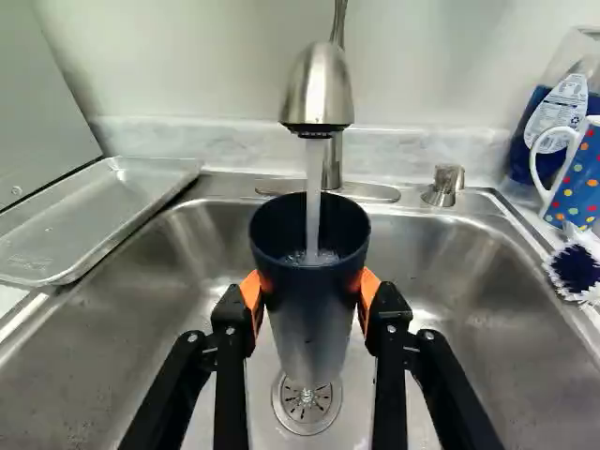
Query: How far back from the lens is the soap bottle located at (x=554, y=122)?
Result: Close to 12.4 inches.
Query: Judging by depth only, is the surface at (x=223, y=87) nearer to the viewer than the faucet located at (x=319, y=89)?
Result: No
Query: In this picture, how far from the camera is the sink located at (x=469, y=280)?
Result: Approximately 14.3 inches.
Query: Which is closer to where the photo was taken from, the surface at (x=435, y=412) or the metal tray located at (x=90, y=220)?
Result: The surface at (x=435, y=412) is closer to the camera.
Query: Less than 10 inches from the camera: is that where the surface at (x=215, y=140) is?
Result: No
Query: Depth of the surface at (x=543, y=337) from the viewer?
Result: I'd estimate 9.6 inches.
Query: I want to know how far the surface at (x=513, y=369) is from the camera.
Result: I'd say 10.7 inches.
